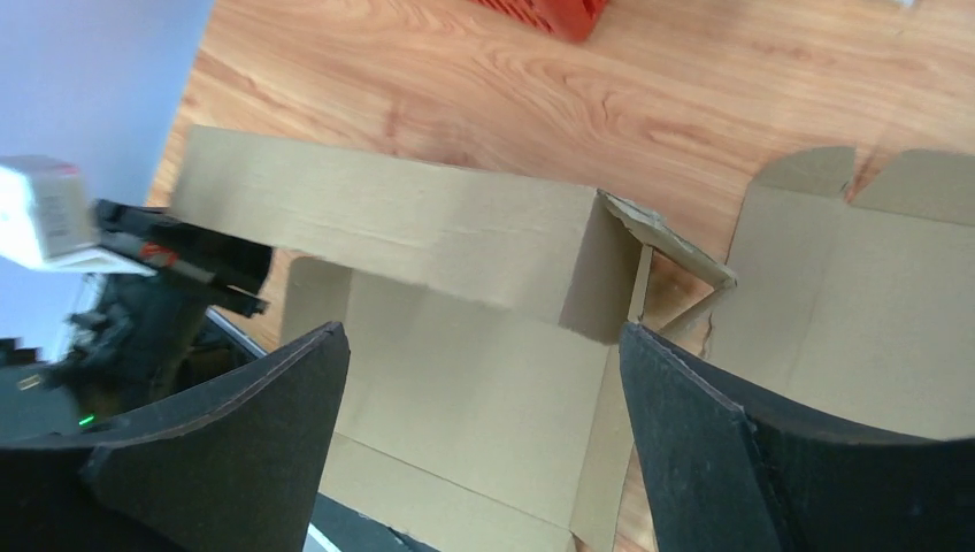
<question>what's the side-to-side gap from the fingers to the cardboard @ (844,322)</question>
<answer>right 24.9 centimeters</answer>
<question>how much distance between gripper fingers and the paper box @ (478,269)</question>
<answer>7.5 centimeters</answer>
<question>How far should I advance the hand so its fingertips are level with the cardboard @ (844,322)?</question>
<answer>10.4 centimeters</answer>
